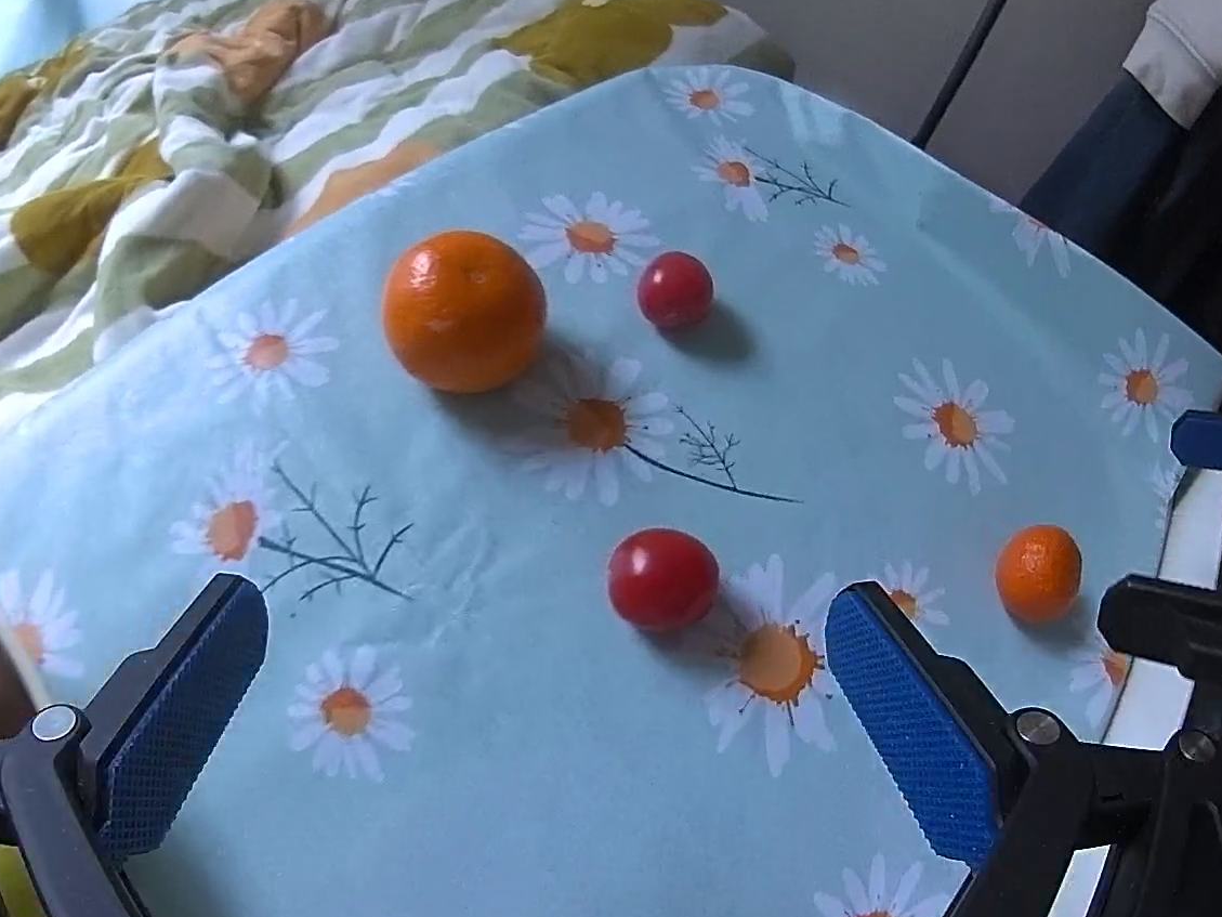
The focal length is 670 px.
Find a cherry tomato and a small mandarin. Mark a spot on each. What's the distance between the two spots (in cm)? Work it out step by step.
Cherry tomato: at (665, 577), depth ≈ 18.0 cm
Small mandarin: at (1038, 572), depth ≈ 17.8 cm
Gap in the image plane ≈ 13.6 cm
Depth gap = 18.0 - 17.8 = 0.2 cm
Distance = √(gap in the image plane² + depth gap²) = √(13.6² + 0.2²) = 13.6 cm
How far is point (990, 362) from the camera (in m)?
0.266
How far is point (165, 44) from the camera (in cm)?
71.1
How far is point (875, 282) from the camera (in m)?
0.289
